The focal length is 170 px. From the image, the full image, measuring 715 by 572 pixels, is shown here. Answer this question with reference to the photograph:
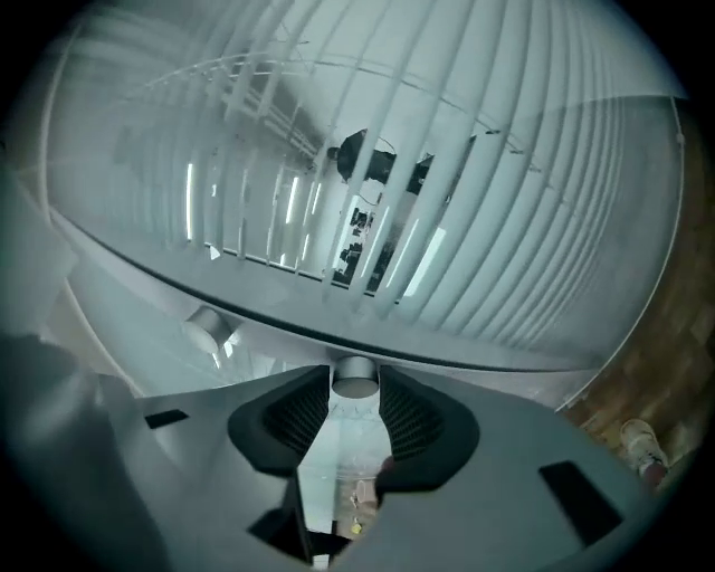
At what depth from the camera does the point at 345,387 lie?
4.17 inches
